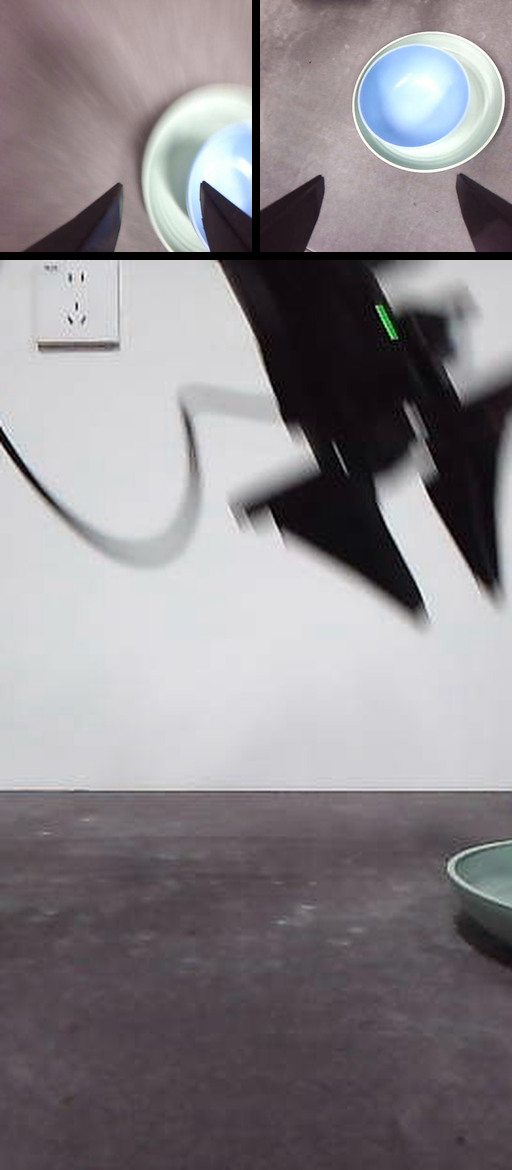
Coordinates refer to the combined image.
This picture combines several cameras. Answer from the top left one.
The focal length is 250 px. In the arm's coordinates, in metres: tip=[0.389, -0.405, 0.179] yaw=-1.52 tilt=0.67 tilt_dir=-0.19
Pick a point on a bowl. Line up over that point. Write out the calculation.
Bowl: at (250, 184)
Spot straight below the gripper: (138, 196)
Gap right in the picture: about 0.132 m
Gap up in the picture: about 0.013 m
Picture right, in the arm's axes = (cos(yaw), sin(yaw)) = (cos(-1.52), sin(-1.52)) = (0.051, -0.999)
Picture up, in the arm's axes = (-sin(yaw), cos(yaw)) = (0.999, 0.051)
Move = gap right * picture right + gap up * picture up = 0.132 * (0.051, -0.999) + 0.013 * (0.999, 0.051) = (0.020, -0.131) m
Target = tip + move = (0.389, -0.405) + (0.020, -0.131) = (0.409, -0.536) m
Length of the move = sqrt(0.020^2 + (-0.131)^2) = 0.133 m
Lined up already (within 0.02 m)? 0.133 >= 0.02, so no
